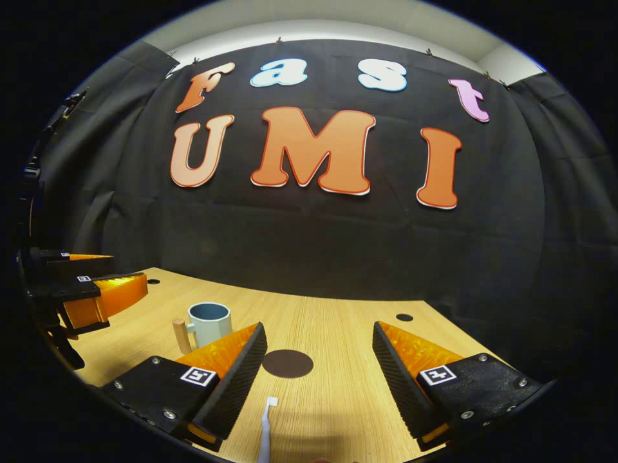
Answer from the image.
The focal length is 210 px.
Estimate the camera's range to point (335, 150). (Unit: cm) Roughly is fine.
About 56 cm.
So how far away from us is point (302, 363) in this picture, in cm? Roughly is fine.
About 30 cm.
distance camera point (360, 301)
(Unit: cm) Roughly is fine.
About 60 cm.
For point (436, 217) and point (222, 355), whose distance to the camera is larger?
Point (436, 217).
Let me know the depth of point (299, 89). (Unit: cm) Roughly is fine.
About 54 cm.
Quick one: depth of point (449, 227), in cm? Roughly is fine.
About 53 cm.
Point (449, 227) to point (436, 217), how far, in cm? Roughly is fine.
About 6 cm.
